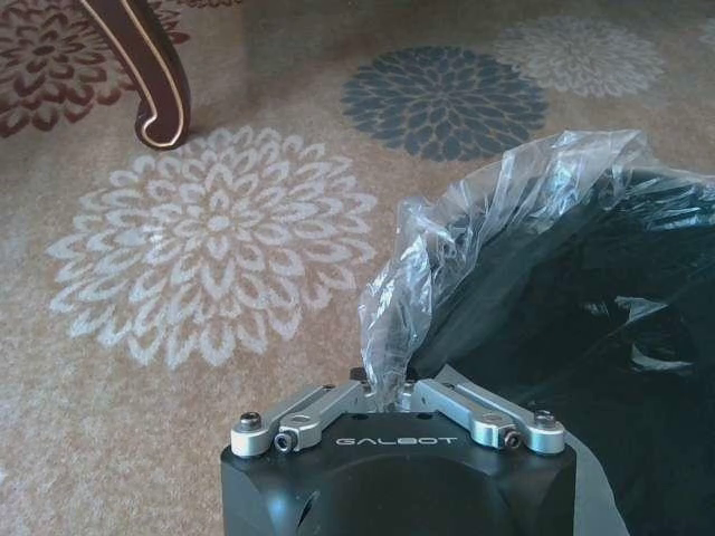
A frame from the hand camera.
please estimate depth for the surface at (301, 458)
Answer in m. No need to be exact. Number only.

0.12

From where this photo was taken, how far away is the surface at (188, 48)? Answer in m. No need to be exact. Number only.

0.92

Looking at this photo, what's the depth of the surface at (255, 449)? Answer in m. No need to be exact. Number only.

0.12

